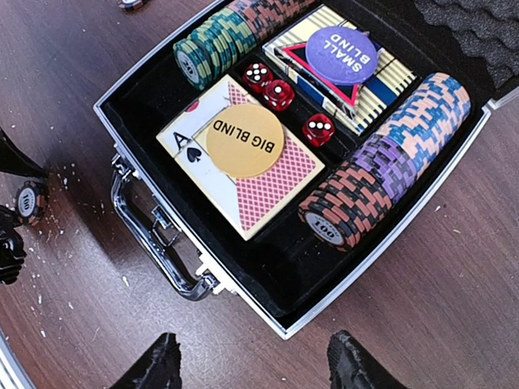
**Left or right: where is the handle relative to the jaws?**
left

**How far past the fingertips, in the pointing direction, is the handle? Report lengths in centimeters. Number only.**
6.8

